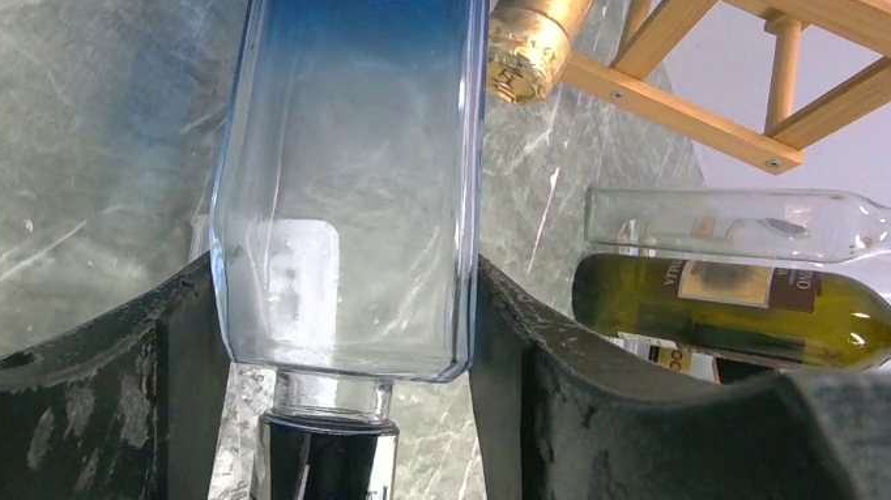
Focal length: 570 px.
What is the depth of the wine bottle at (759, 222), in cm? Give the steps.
True span ≈ 5.2 cm
Opposite edges: (757, 257), (761, 191)
Span in pixels = sqrt((761 - 757)^2 + (257 - 191)^2) = 66 px
Depth = focal length * true span / span in pixels = 570 * 5.2 / 66 = 44.9 cm
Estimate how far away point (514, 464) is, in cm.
8.5
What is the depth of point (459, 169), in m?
0.123
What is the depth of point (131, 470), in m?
0.076
